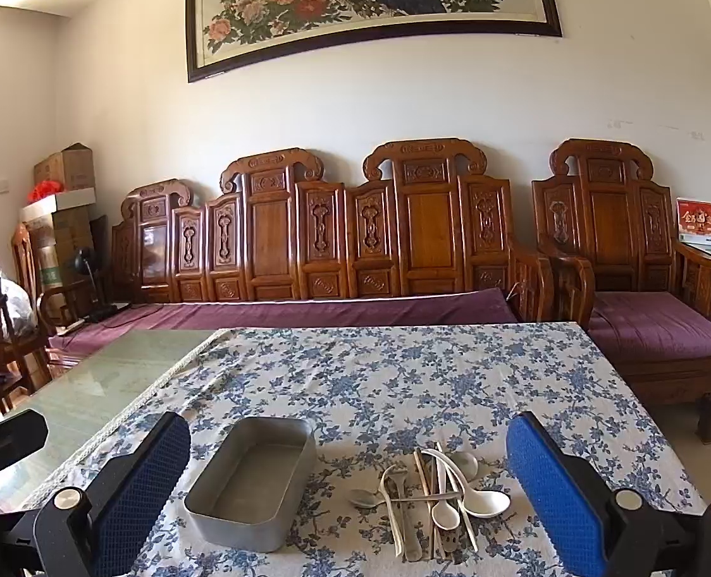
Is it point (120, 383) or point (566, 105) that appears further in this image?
point (566, 105)

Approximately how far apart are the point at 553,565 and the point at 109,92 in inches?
107.73

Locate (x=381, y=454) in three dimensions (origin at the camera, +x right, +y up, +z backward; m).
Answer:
(0.039, -0.239, -0.526)

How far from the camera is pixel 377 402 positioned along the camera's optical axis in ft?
2.17

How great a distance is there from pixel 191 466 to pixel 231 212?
145.8cm

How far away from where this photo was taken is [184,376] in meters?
0.81

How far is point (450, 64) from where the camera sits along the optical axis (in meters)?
1.46

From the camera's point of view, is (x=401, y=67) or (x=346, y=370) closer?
(x=346, y=370)

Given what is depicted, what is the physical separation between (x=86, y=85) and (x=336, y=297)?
84.97 inches

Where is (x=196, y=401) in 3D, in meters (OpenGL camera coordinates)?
(-0.313, -0.220, -0.699)

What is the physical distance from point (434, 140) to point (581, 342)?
3.501 feet

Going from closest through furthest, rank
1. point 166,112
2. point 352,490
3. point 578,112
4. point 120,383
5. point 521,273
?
1. point 352,490
2. point 120,383
3. point 521,273
4. point 578,112
5. point 166,112

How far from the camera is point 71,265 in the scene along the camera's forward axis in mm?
1732

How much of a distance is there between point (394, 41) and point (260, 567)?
183.5 centimetres

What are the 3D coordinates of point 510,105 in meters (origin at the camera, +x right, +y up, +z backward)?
(0.668, 0.797, -1.455)

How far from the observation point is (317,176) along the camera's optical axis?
66.03 inches

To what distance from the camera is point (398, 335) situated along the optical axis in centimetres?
93.1

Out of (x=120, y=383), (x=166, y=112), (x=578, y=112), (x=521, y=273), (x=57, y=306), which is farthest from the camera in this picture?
(x=166, y=112)

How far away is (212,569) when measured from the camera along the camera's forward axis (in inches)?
13.13

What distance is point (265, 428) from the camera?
55.4cm

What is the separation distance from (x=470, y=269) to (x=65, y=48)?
3016mm

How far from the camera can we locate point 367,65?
1.54 meters

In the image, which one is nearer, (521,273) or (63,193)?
(521,273)
